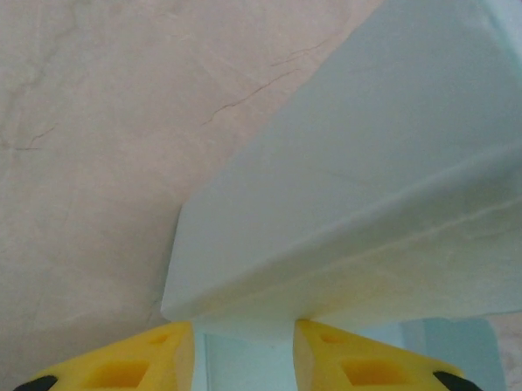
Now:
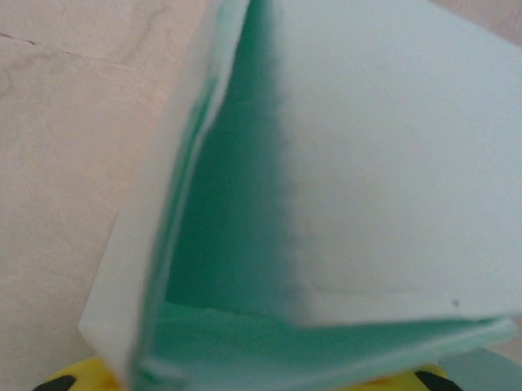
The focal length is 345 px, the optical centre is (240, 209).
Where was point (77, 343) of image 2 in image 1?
[151, 270]
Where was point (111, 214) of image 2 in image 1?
[171, 157]
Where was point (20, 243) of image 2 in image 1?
[97, 178]
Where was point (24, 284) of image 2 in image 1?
[103, 215]
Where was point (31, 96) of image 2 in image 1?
[94, 35]
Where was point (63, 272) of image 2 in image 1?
[135, 207]
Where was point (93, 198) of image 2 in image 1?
[155, 141]
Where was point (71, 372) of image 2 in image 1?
on the gripper
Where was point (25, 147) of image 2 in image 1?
[93, 86]
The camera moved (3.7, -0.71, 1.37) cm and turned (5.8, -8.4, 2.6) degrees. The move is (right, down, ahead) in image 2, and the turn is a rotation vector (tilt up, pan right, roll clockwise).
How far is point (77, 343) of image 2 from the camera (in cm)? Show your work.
Same point in image 1: (151, 270)
Lens distortion: small
Corrected for the turn = (151, 270) rotated by (-5.8, 8.4, -2.6) degrees = (206, 308)
Parallax in x = 206 - 77 = 129 px
Pixels from centre = 206 - 240 = -34 px
Depth = (focal length · move right - pixels from centre · move ahead) / parallax = (345 · 3.7 - (-34) · 1.37) / 129 = (1276.5 - (-46.58)) / 129 = 1323.08 / 129 = 10.3 cm
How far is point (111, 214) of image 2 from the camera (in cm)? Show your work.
Same point in image 1: (171, 157)
Lens distortion: small
Corrected for the turn = (171, 157) rotated by (-5.8, 8.4, -2.6) degrees = (221, 195)
Parallax in x = 221 - 111 = 110 px
Pixels from centre = 221 - 240 = -19 px
Depth = (focal length · move right - pixels from centre · move ahead) / parallax = (345 · 3.7 - (-19) · 1.37) / 110 = (1276.5 - (-26.03)) / 110 = 1302.53 / 110 = 11.8 cm
